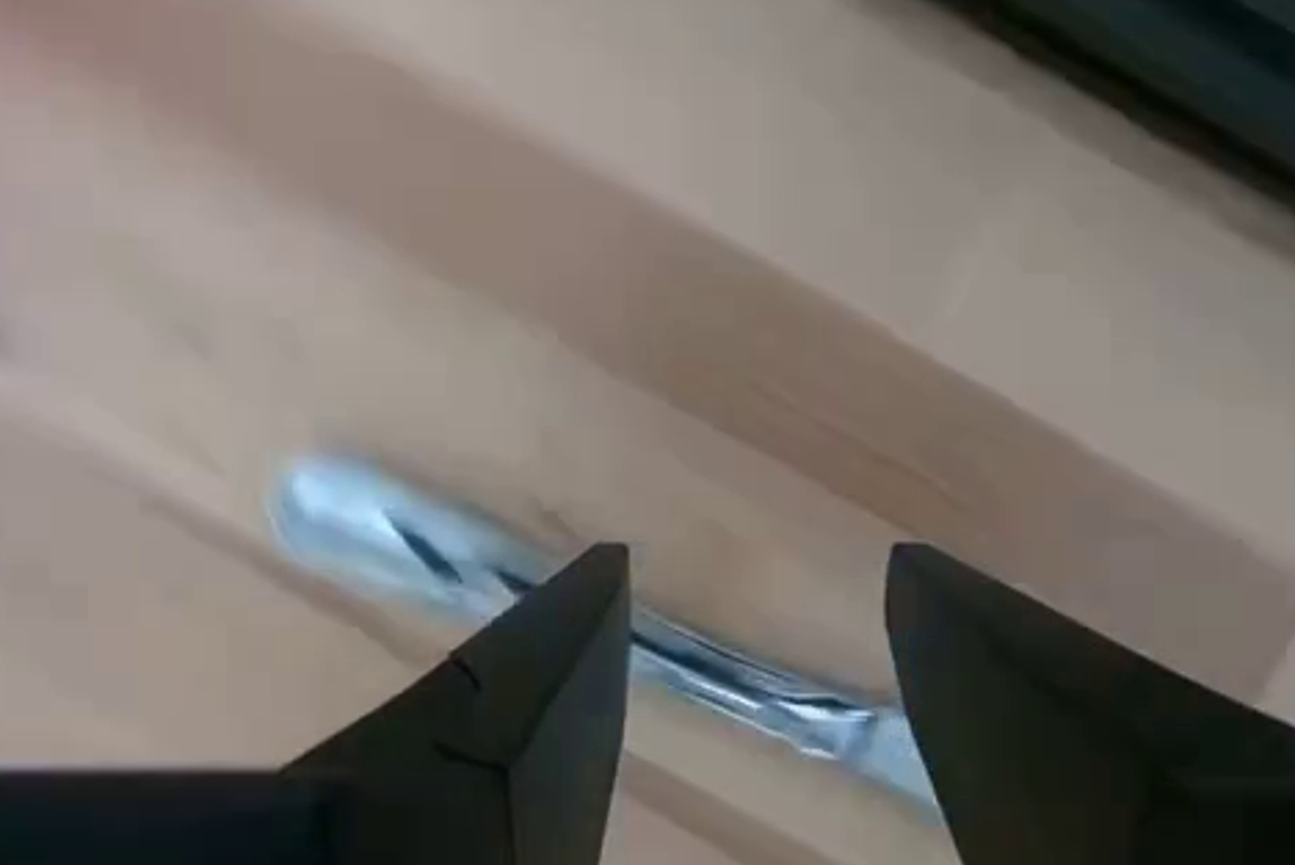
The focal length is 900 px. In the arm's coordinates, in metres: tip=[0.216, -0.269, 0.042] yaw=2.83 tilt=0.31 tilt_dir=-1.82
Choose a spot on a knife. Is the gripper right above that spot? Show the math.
Knife: pixel (741, 686)
Going straight down, the gripper lands at: (741, 517)
Offset right in the image ≈ 0.000 m
Offset up in the image ≈ -0.030 m
Image right, in the arm's axes = (cos(yaw), sin(yaw)) = (cos(2.83), sin(2.83)) = (-0.952, 0.307)
Image up, in the arm's axes = (-sin(yaw), cos(yaw)) = (-0.307, -0.952)
Move = offset right × image right + offset up × image up = 0.000 × (-0.952, 0.307) + (-0.030) × (-0.307, -0.952) = (0.009, 0.029) m
New position = tip + move = (0.216, -0.269) + (0.009, 0.029) = (0.225, -0.240) m
Length of the move = √(0.009² + 0.029²) = 0.030 m
Lined up (within 0.02 m)? 0.030 ≥ 0.02, so no
